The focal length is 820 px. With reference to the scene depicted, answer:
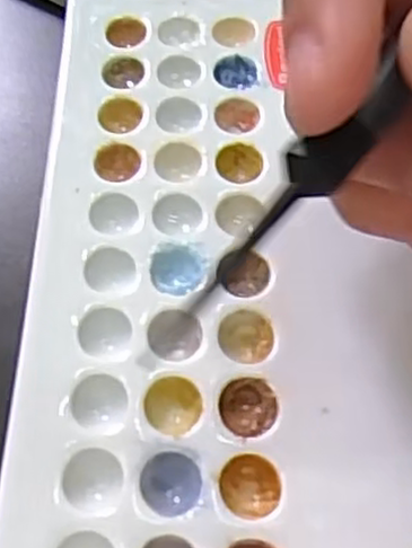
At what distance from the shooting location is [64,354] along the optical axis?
0.506ft

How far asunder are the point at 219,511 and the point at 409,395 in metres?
0.04

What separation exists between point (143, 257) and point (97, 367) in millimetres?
25

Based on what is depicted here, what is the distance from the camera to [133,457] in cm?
14.6

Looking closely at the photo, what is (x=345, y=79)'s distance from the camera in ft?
0.32

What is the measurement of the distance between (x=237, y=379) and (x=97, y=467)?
29 millimetres

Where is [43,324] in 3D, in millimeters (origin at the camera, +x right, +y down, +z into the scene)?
(-31, 10, 157)

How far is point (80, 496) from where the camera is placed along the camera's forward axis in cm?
14.2

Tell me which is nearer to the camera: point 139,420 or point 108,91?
point 139,420

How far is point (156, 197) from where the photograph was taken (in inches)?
6.82

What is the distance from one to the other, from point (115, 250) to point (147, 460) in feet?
0.14

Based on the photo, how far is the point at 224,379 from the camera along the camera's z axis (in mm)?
153

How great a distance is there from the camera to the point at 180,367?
0.15 metres

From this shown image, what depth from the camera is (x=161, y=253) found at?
0.544 feet

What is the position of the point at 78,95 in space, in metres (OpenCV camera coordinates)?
(-0.030, -0.042, 0.187)

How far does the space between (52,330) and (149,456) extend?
3.0 cm

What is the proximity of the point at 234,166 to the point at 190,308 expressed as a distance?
0.04 meters

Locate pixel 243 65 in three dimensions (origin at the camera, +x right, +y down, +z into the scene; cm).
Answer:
(0.9, -5.0, 19.4)

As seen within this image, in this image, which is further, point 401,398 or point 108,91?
point 108,91

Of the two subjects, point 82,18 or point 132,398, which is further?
point 82,18

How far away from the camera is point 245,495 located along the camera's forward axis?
147mm
